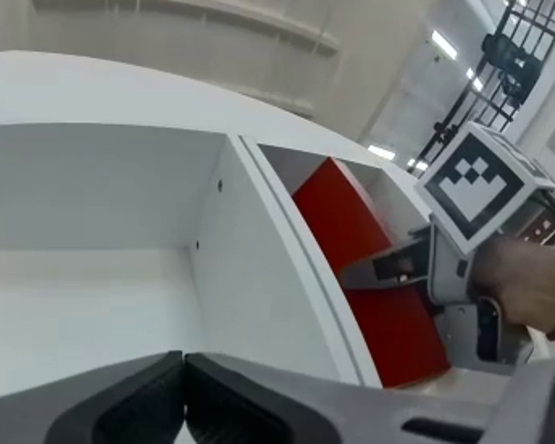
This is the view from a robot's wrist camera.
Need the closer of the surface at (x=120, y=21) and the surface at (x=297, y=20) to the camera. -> surface at (x=120, y=21)
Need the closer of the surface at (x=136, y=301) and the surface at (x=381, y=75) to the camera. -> surface at (x=136, y=301)
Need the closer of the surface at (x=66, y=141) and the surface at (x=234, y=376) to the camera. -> surface at (x=234, y=376)
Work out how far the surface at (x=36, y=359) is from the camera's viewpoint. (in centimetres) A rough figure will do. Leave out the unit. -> 19
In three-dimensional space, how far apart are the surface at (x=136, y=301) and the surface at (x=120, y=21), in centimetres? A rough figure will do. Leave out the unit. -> 450
